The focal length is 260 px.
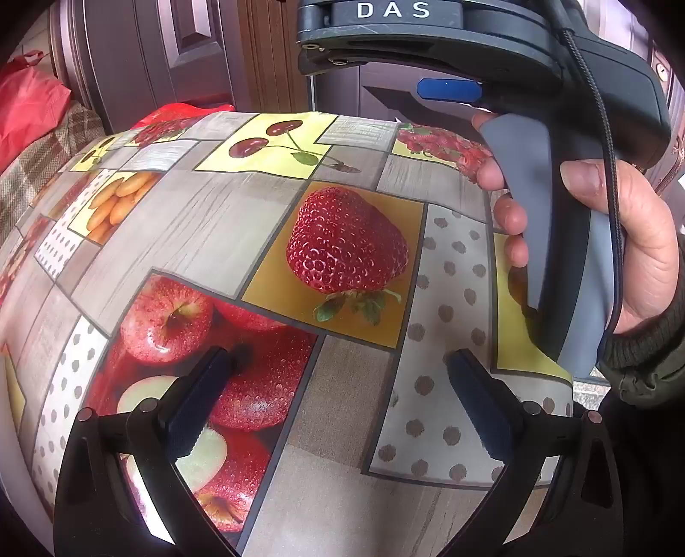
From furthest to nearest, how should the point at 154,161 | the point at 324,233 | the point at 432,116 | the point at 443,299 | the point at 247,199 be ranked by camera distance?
the point at 432,116 > the point at 154,161 > the point at 247,199 > the point at 324,233 > the point at 443,299

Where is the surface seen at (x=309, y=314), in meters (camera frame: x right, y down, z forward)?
(-0.014, 0.016, 0.125)

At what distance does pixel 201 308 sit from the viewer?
0.413 ft

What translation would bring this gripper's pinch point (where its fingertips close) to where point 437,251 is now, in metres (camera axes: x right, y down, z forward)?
(0.056, -0.051, 0.012)

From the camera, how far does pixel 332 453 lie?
0.294 ft

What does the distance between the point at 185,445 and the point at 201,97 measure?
0.779m

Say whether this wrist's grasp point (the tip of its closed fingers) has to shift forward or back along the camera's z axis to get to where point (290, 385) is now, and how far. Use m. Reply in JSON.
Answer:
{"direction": "back", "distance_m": 0.025}

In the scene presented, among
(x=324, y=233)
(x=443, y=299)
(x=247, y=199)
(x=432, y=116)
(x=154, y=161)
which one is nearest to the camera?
(x=443, y=299)

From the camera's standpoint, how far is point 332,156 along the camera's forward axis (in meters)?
0.199

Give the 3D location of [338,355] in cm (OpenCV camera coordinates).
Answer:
(0.0, 3.3, 11.3)

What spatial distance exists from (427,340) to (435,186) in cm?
11.8

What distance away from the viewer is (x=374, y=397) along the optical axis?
0.102 meters

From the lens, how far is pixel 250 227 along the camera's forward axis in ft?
0.517

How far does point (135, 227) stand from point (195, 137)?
0.482 feet

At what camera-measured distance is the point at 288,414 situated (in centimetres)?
9.9

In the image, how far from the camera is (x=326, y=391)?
0.104 meters

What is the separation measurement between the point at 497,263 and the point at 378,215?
0.080m

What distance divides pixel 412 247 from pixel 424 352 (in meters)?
0.061

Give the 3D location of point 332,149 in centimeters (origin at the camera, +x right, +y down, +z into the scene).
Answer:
(-0.5, -11.2, 20.6)

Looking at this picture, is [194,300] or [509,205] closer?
[509,205]

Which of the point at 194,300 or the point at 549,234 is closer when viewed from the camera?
the point at 549,234

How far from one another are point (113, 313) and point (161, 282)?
0.143ft

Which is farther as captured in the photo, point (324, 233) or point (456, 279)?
point (324, 233)

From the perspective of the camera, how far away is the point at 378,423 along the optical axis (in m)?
0.096

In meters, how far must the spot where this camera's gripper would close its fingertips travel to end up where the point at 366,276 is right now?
0.040

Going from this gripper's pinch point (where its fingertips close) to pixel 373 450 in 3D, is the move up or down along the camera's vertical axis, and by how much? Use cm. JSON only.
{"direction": "down", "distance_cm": 3.3}

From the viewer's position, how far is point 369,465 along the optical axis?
0.086 m
